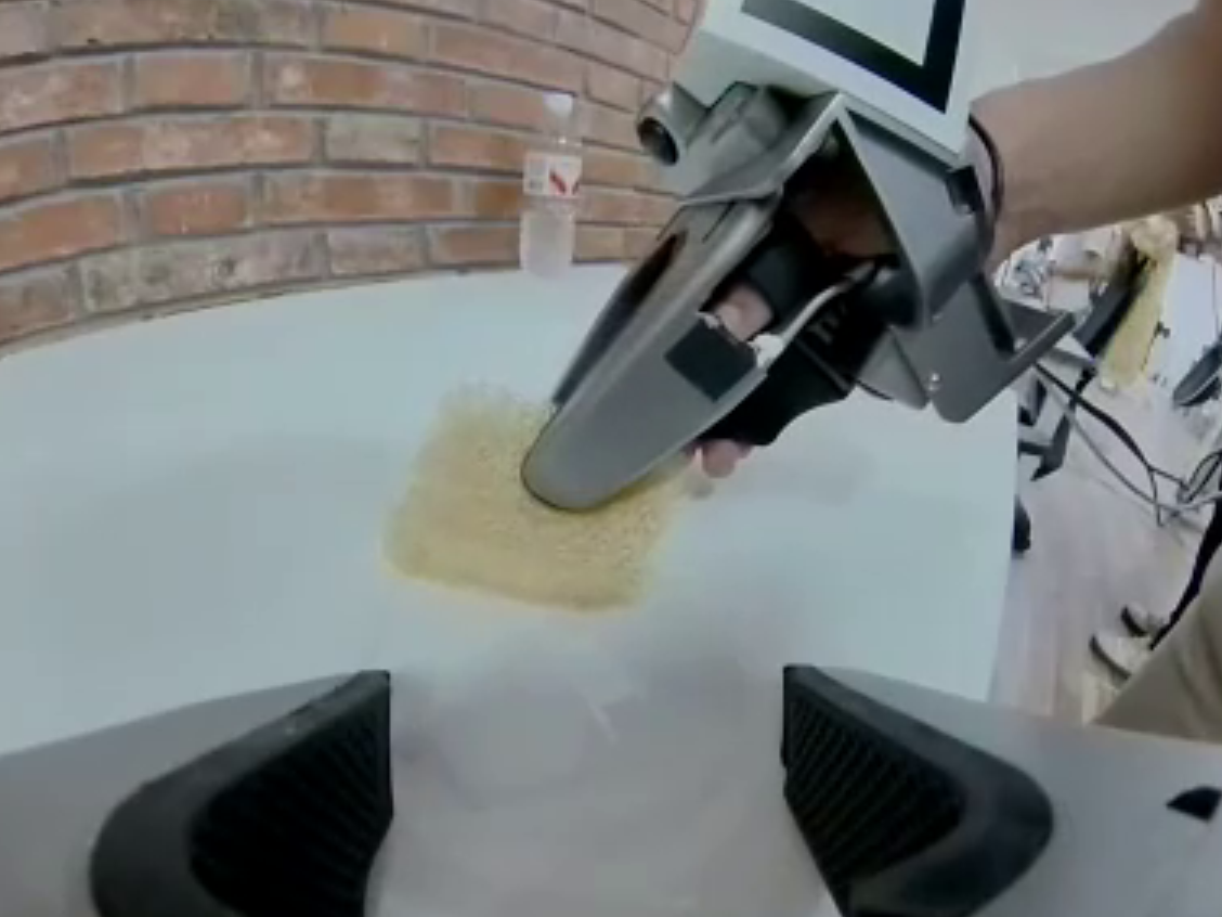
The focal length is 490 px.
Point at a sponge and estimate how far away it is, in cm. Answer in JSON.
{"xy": [469, 525], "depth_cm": 15.3}
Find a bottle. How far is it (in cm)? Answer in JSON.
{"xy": [554, 160], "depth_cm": 55.7}
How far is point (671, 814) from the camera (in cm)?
9.4
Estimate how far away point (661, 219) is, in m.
0.835
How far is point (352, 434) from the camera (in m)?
0.228
